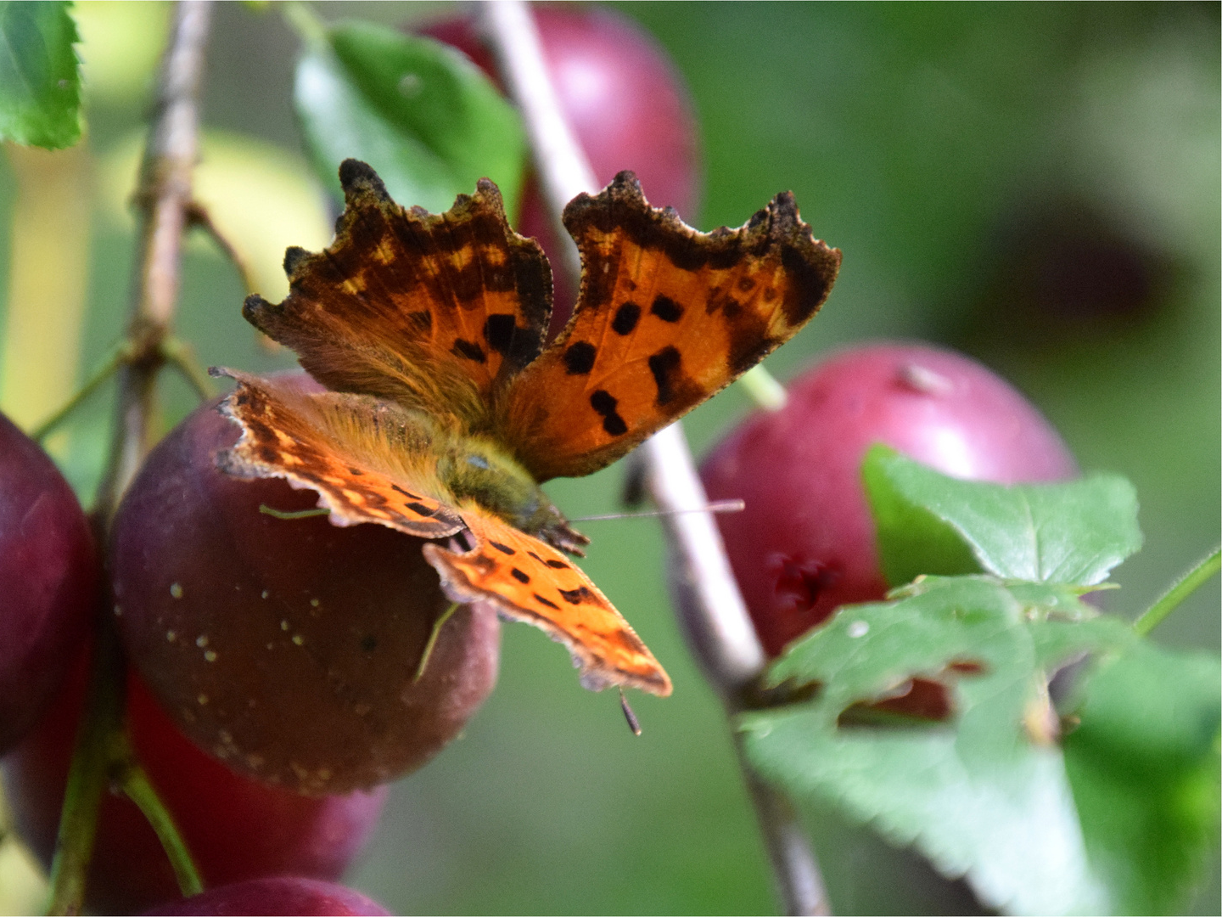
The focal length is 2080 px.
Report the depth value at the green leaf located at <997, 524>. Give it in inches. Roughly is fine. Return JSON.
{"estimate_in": 6}
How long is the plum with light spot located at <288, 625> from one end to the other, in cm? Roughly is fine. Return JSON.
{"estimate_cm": 3}
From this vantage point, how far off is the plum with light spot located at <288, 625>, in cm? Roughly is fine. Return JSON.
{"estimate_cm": 15}
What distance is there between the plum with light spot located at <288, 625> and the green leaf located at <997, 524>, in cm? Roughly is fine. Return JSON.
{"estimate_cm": 5}
